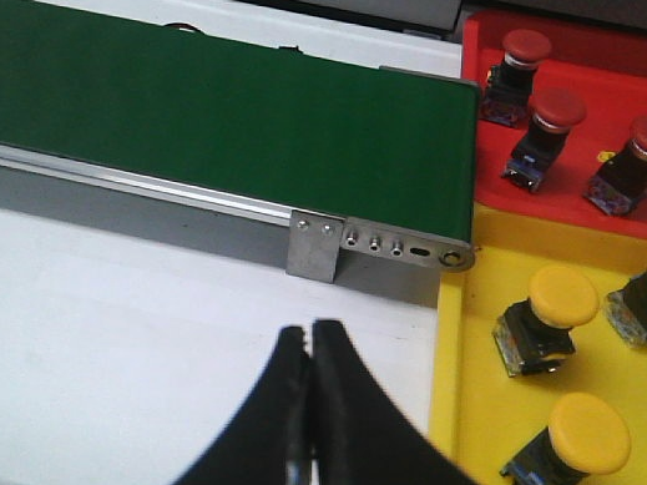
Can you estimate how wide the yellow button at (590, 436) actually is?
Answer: 0.037 meters
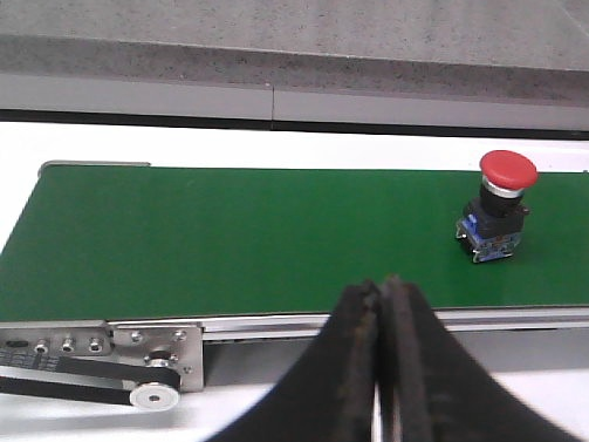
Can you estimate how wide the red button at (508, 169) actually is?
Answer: 0.035 meters
